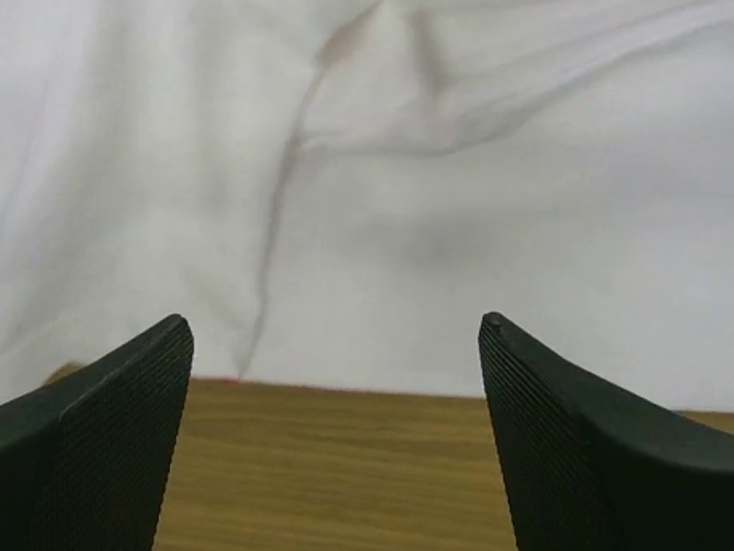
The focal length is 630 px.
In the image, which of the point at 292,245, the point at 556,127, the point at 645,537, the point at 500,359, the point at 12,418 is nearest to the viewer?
the point at 645,537

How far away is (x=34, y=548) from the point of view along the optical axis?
80 mm

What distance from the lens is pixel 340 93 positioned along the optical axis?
0.198 metres

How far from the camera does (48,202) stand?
0.259m

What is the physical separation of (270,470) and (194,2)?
197 mm

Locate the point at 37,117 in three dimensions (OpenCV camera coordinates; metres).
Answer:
(-0.130, -0.062, 0.243)

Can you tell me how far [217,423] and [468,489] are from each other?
0.114 metres

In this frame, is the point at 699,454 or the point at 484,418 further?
the point at 484,418

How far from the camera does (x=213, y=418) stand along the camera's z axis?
11.19 inches

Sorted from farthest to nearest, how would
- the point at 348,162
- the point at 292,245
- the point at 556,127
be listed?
the point at 292,245 > the point at 348,162 > the point at 556,127

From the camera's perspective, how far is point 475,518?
0.261 metres

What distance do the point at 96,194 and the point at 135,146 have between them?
0.031 m

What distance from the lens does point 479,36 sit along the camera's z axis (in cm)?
17.7

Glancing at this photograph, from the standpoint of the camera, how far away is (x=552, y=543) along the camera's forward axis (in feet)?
0.325

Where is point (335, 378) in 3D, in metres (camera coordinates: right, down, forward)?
(-0.012, 0.041, 0.251)

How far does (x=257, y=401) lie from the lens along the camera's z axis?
271mm

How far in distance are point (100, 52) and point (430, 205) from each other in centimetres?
13.2

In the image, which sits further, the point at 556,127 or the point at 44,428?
the point at 556,127

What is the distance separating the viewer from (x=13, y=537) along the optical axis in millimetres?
75

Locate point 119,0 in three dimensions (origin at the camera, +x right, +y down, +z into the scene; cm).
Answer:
(-8.6, -9.5, 21.0)

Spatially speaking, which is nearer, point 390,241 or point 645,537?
point 645,537

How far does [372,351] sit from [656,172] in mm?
117

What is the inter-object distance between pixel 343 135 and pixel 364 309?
65 millimetres
